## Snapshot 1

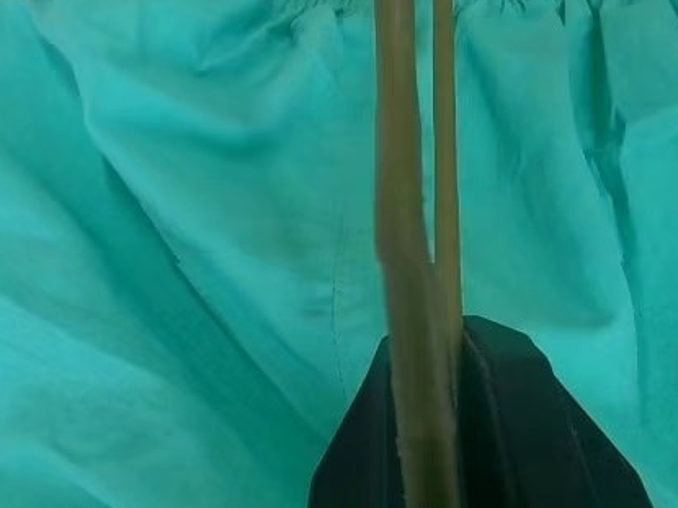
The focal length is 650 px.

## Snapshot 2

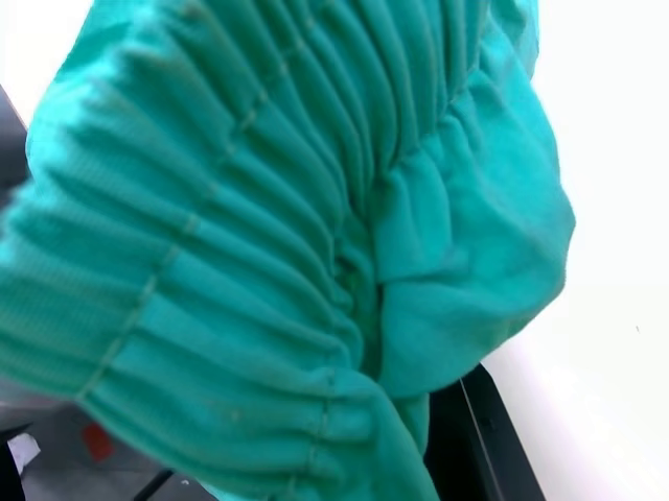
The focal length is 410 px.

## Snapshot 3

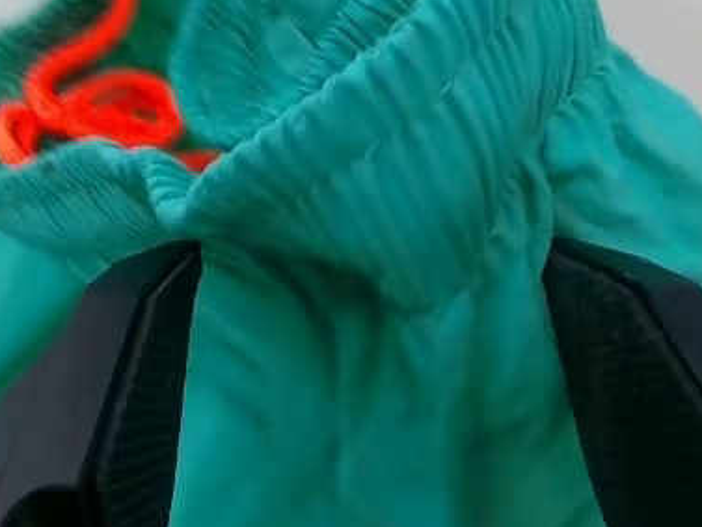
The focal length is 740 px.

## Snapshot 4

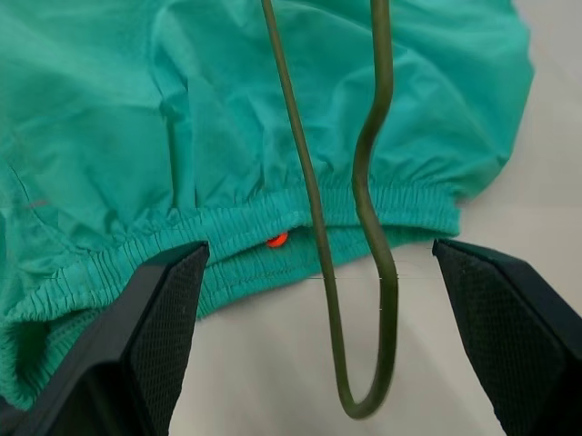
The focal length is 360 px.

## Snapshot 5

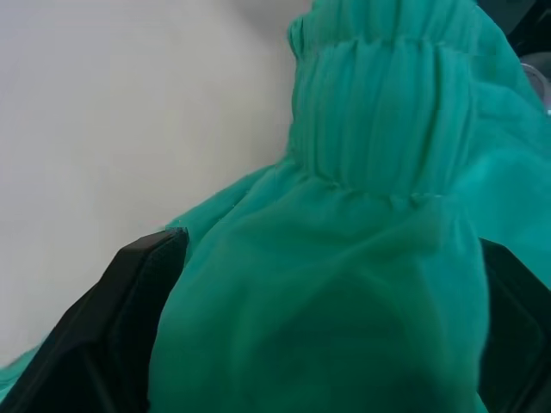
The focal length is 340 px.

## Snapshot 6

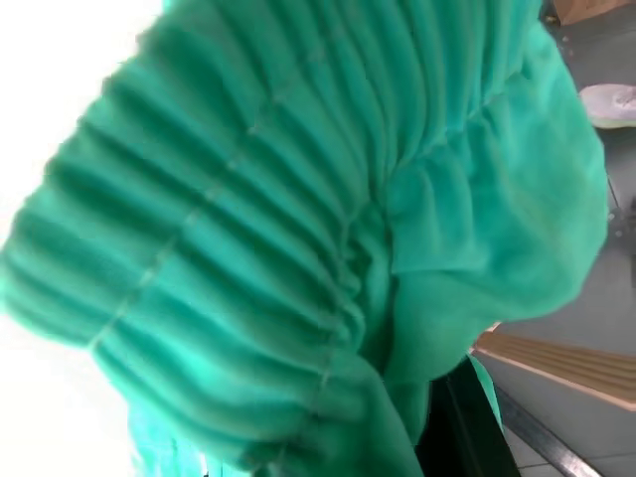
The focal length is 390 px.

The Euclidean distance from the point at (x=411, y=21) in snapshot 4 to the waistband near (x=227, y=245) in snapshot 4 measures 17.1 cm.
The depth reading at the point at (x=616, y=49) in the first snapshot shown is 18.1 cm.
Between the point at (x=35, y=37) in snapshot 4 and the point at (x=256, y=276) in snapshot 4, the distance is 15.4 cm.
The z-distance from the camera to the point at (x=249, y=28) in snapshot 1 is 19.9 cm.
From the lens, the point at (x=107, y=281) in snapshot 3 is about 8.0 cm away.
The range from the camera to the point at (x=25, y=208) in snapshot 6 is 5.7 cm.
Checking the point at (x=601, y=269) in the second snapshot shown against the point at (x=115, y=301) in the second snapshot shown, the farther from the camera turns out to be the point at (x=601, y=269) in the second snapshot shown.
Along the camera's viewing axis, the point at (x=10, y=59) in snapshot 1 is 20.1 cm out.
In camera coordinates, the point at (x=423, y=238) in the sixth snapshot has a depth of 7.2 cm.
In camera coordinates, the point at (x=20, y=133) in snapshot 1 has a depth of 18.5 cm.
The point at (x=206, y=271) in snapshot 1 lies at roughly 15.5 cm from the camera.
